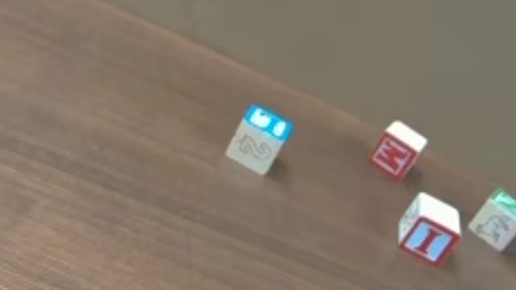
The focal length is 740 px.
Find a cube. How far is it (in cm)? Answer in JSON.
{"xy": [263, 134], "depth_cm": 47.9}
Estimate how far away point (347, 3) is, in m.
0.596
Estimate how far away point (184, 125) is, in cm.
50.1
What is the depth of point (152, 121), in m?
0.487
